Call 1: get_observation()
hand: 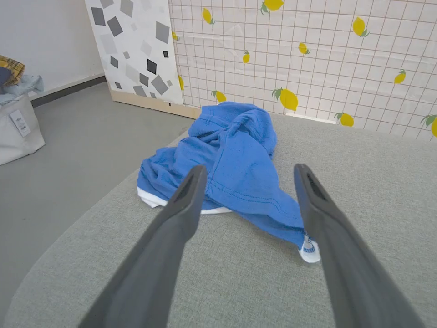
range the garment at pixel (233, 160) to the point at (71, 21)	1822 mm.
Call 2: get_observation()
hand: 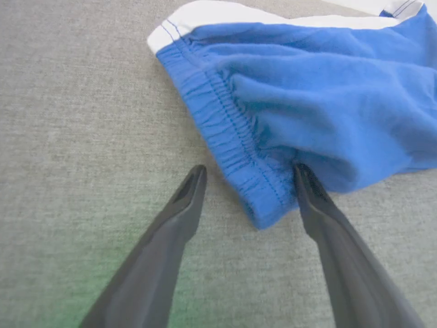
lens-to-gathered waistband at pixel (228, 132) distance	98 mm.
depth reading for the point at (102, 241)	91 mm.
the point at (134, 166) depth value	106 mm.
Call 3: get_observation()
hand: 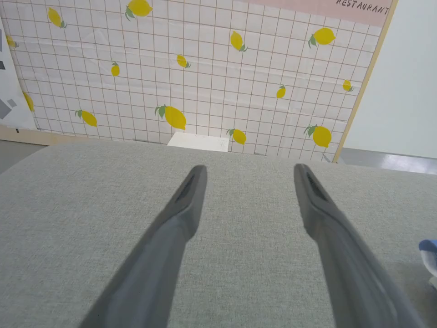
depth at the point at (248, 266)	204 mm.
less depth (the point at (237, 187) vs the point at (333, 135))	The point at (237, 187).
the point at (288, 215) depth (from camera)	258 mm.
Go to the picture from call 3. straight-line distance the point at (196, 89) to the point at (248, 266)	708 mm.
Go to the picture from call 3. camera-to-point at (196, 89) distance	803 mm.
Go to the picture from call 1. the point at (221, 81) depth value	1040 mm.
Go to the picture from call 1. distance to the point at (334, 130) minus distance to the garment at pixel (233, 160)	146 mm.
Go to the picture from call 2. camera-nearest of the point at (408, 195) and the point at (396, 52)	The point at (408, 195).
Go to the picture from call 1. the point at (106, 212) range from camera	302 mm.
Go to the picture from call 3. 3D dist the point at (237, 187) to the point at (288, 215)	77 mm.
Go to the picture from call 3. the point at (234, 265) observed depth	204 mm.
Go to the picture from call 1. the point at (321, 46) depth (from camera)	763 mm.
